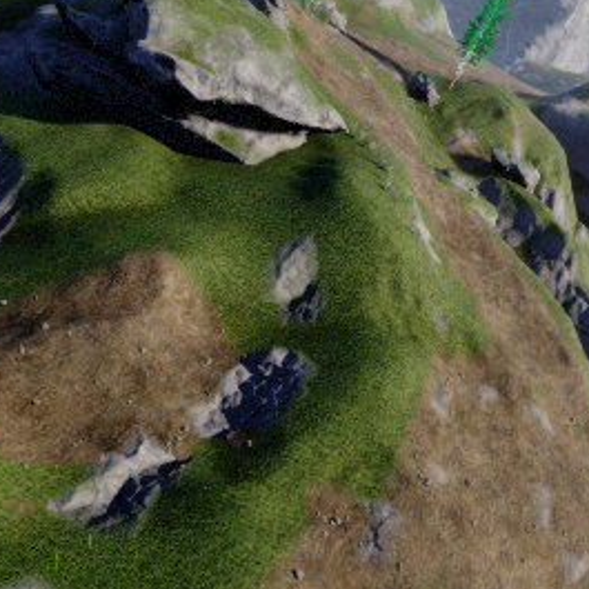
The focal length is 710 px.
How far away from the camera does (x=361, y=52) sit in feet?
192

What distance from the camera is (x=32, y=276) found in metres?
27.7

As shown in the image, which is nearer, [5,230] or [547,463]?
[547,463]

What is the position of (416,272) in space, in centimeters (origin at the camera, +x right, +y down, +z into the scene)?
(571, -97, 3280)

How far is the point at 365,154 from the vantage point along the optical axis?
39.8 meters

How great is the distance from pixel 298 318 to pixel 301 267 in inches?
103

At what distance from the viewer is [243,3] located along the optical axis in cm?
3892

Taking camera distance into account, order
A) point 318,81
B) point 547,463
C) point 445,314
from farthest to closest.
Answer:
point 318,81 → point 445,314 → point 547,463

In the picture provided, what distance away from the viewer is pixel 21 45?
142ft

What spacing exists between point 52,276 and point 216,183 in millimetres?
9783

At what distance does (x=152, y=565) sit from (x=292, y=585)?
150 inches

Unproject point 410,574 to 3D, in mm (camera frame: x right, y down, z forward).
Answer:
(3499, 8437, 20739)

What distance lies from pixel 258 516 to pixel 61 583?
562cm

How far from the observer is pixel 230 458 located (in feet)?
75.1

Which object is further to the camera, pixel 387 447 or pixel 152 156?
pixel 152 156

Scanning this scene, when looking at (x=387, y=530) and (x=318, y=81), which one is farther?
(x=318, y=81)

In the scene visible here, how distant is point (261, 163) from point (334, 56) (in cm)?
1908

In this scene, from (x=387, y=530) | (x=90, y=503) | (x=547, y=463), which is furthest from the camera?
(x=547, y=463)

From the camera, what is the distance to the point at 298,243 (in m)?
32.0

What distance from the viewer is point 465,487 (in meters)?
24.6

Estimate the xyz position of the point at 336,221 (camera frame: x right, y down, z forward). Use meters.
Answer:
(2.00, -3.29, 32.80)

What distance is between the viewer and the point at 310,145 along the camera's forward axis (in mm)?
39549

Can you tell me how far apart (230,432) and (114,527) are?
5642 mm
